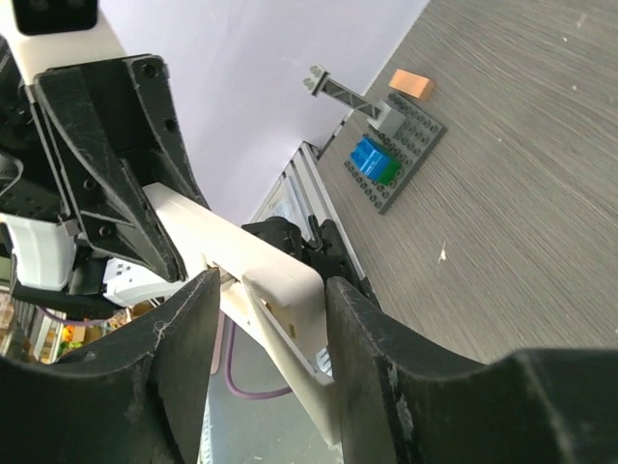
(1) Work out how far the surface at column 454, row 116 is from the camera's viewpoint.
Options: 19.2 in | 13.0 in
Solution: 19.2 in
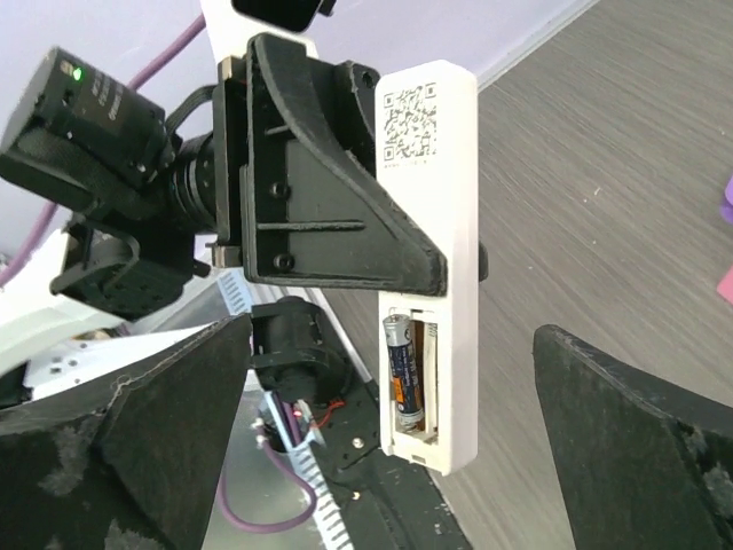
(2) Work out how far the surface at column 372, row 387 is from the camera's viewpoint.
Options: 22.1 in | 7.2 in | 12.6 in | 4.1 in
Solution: 22.1 in
